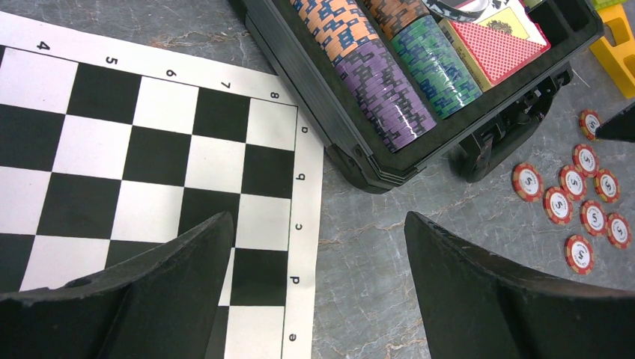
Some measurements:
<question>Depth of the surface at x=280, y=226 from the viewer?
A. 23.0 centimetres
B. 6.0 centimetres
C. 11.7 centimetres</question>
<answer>A</answer>
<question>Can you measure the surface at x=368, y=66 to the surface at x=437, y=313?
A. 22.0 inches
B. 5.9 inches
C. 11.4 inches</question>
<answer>B</answer>
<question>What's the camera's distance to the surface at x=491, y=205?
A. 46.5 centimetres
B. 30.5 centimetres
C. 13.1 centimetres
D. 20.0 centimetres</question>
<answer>B</answer>
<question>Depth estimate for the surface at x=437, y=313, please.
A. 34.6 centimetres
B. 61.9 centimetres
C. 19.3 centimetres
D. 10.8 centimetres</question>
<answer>D</answer>
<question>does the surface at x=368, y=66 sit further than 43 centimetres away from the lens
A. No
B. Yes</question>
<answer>A</answer>
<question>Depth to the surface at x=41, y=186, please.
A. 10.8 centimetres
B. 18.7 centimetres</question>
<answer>B</answer>
